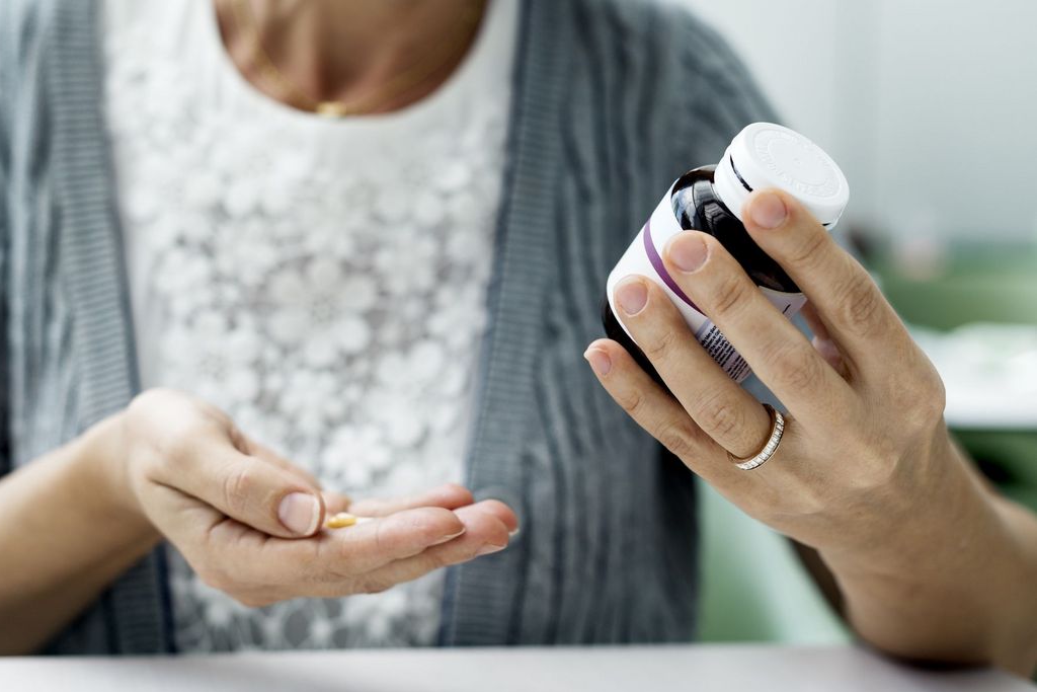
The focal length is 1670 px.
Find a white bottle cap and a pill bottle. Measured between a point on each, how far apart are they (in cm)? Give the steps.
White bottle cap: at (782, 171), depth: about 53.7 cm
Pill bottle: at (725, 225), depth: about 54.0 cm
Gap across the image: about 2.4 cm
Depth gap = 54.0 - 53.7 = 0.3 cm
Straight-line distance = sqrt(gap across the image^2 + depth gap^2) = sqrt(2.4^2 + 0.3^2) = 2.4 cm
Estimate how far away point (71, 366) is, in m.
0.810
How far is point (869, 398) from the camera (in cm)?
54.8
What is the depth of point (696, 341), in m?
0.548
